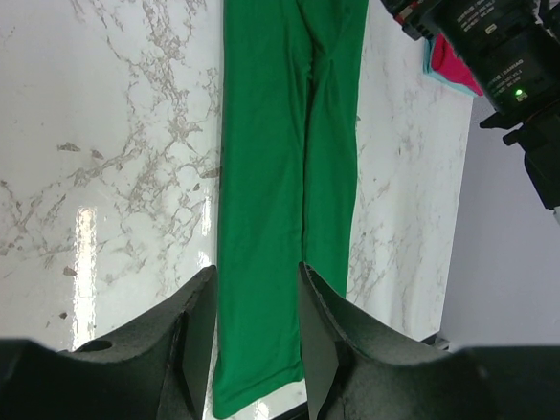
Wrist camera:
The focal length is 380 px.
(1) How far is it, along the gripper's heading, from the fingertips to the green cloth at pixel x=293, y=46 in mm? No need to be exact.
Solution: around 308 mm
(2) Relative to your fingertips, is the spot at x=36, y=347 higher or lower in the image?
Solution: lower
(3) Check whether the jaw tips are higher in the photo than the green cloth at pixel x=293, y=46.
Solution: no
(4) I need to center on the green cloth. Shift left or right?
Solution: right
